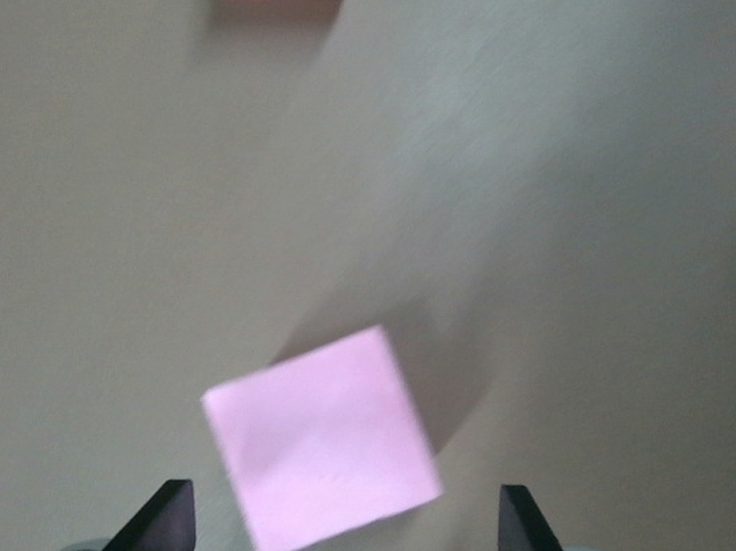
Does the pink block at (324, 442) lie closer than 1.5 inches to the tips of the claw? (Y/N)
Y.
